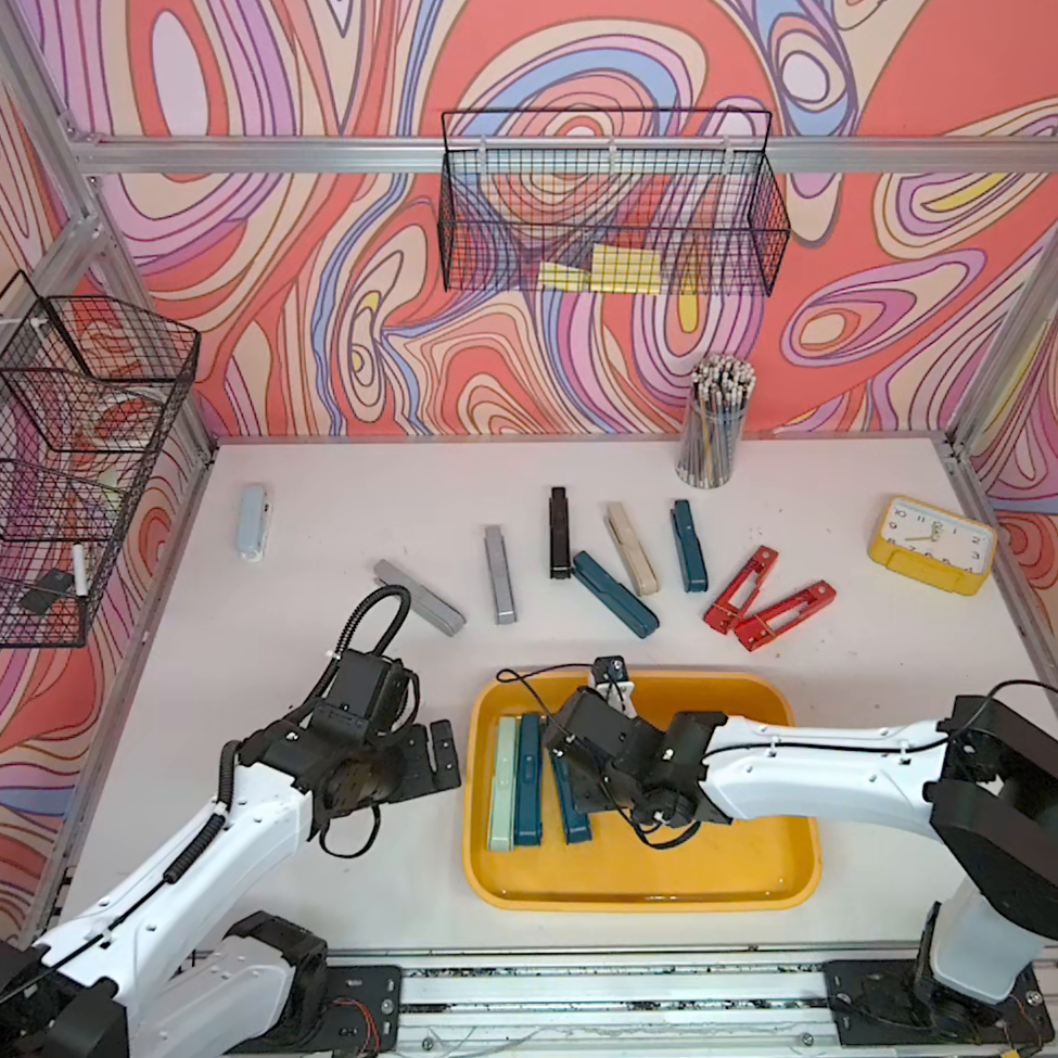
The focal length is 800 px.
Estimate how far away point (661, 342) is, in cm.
114.8
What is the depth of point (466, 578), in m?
1.048
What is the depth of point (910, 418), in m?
1.263
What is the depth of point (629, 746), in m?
0.670
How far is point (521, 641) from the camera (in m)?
1.027
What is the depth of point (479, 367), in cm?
117.2
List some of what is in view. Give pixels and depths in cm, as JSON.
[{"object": "teal pruning pliers upright", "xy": [695, 575], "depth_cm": 103.6}, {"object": "pencil holder cup with pencils", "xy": [712, 445], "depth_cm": 111.2}, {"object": "beige pruning pliers", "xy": [645, 574], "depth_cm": 103.6}, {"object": "yellow alarm clock", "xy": [918, 539], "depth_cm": 108.0}, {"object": "grey pruning pliers upright", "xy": [498, 564], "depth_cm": 105.1}]
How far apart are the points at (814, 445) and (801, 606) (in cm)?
32.8
